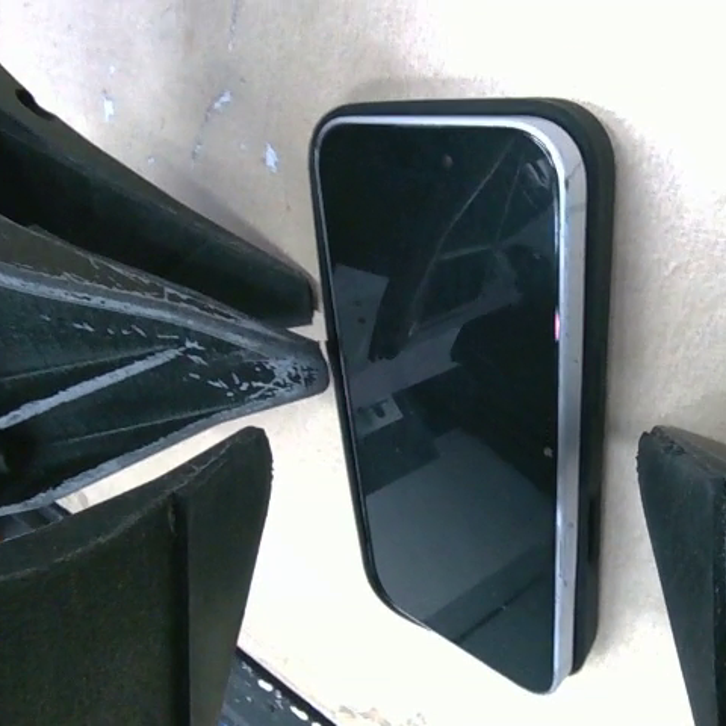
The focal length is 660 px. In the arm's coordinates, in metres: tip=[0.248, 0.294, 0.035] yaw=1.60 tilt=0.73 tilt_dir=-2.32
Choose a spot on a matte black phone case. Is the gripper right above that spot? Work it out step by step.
Matte black phone case: at (593, 303)
Spot straight below the gripper: (473, 427)
Error right in the picture ≈ 0.024 m
Error up in the picture ≈ 0.033 m
Picture right, in the arm's axes = (cos(yaw), sin(yaw)) = (cos(1.60), sin(1.60)) = (-0.029, 1.000)
Picture up, in the arm's axes = (-sin(yaw), cos(yaw)) = (-1.000, -0.029)
Move = error right × picture right + error up × picture up = 0.024 × (-0.029, 1.000) + 0.033 × (-1.000, -0.029) = (-0.034, 0.023) m
Goal = tip + move = (0.248, 0.294) + (-0.034, 0.023) = (0.214, 0.317) m
Distance to move = √((-0.034)² + 0.023²) = 0.041 m
Lined up (within 0.02 m)? 0.041 ≥ 0.02, so no
